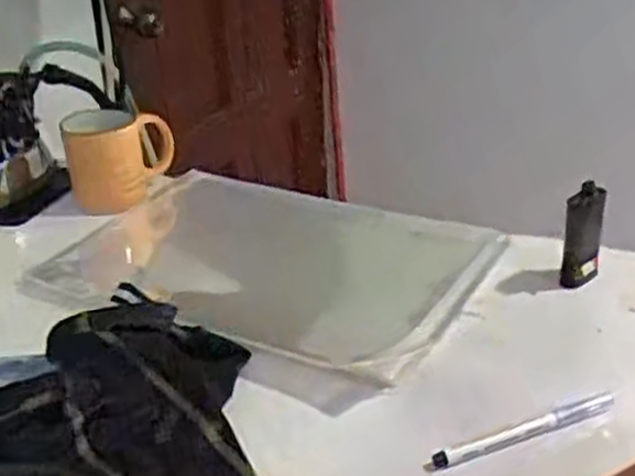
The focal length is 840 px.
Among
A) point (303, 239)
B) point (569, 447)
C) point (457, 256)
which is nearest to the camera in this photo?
point (569, 447)

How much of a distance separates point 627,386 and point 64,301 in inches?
18.91

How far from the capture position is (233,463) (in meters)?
0.57

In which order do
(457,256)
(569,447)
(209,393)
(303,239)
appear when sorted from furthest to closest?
(303,239) > (457,256) > (209,393) > (569,447)

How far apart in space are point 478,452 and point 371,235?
0.36 m

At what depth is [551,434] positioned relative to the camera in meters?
0.58

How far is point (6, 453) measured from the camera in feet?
1.78

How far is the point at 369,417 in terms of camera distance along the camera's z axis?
60.8cm

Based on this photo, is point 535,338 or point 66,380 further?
point 535,338

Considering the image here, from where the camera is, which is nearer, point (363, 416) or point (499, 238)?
point (363, 416)

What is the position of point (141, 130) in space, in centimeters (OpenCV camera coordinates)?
(-18.6, -11.4, 89.8)

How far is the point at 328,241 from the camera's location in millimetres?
893

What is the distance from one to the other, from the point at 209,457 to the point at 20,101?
20.47 inches

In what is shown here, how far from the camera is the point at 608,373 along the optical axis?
64.2cm

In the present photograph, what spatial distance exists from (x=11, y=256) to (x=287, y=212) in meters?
0.29

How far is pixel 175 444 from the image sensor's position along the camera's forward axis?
56.9 cm

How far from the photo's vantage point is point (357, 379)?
632 millimetres

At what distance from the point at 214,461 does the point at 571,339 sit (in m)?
0.31

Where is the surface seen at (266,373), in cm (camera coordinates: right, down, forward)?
(-3.9, 10.3, 64.5)

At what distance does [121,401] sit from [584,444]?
321 millimetres

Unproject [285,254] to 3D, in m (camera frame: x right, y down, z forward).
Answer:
(-0.034, 0.018, 0.903)

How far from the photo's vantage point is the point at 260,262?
3.003 feet

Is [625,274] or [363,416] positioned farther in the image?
[625,274]
